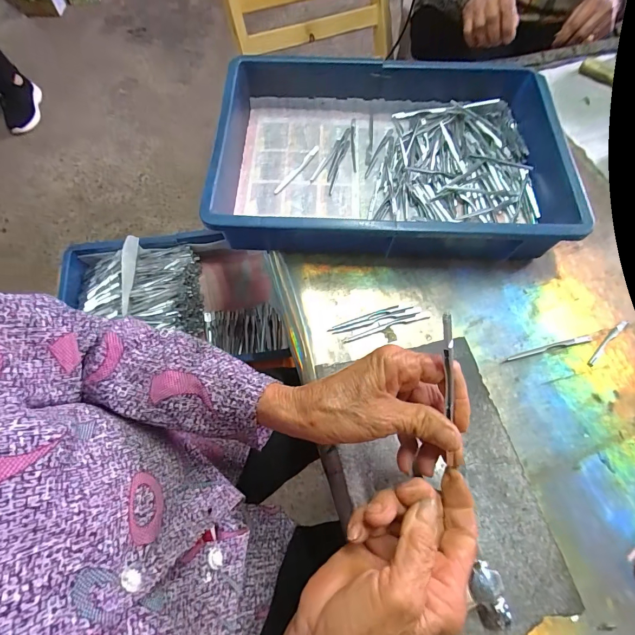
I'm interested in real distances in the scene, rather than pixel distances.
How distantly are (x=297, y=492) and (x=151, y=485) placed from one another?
0.692 meters

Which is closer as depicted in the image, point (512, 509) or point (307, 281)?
point (512, 509)

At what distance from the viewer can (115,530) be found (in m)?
0.206

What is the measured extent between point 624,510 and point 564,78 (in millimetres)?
676

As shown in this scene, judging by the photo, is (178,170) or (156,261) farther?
(178,170)

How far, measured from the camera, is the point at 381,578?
187 millimetres

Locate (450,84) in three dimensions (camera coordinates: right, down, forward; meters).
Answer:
(0.198, -0.347, 0.540)

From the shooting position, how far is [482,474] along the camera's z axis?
313mm

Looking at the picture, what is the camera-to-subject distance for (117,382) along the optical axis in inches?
10.46

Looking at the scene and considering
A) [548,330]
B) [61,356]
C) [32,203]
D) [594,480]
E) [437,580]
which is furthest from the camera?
[32,203]

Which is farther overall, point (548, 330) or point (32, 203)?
point (32, 203)

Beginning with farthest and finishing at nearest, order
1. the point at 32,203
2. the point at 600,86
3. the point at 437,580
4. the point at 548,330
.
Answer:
1. the point at 32,203
2. the point at 600,86
3. the point at 548,330
4. the point at 437,580

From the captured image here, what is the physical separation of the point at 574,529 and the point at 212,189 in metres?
0.510

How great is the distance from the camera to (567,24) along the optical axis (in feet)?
2.254

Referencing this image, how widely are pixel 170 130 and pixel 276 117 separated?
109.1 centimetres

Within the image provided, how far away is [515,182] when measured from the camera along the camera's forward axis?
0.504 metres

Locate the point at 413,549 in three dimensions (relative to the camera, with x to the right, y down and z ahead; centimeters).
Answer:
(5.3, 12.8, 20.0)

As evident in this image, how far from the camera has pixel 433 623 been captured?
0.184 meters

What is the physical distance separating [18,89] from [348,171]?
1745mm

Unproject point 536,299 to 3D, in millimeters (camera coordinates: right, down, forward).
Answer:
(272, -22, 450)

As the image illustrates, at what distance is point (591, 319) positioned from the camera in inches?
17.25

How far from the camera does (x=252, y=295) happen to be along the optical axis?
2.510ft

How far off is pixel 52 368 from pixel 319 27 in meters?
0.976
